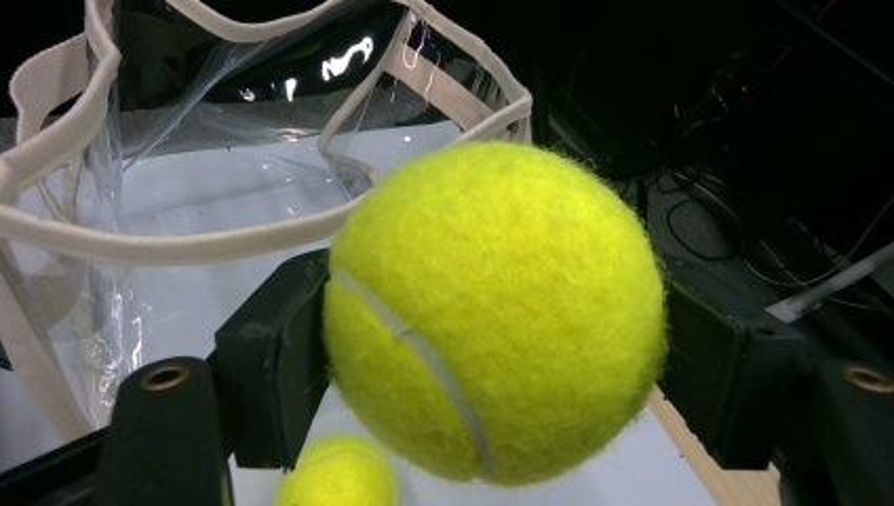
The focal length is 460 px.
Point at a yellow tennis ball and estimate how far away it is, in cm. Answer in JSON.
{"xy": [494, 338], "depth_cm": 6.6}
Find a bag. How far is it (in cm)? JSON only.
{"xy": [218, 121], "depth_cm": 36.9}
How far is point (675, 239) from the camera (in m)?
1.50
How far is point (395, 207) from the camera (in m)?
0.08
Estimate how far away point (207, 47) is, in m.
0.26
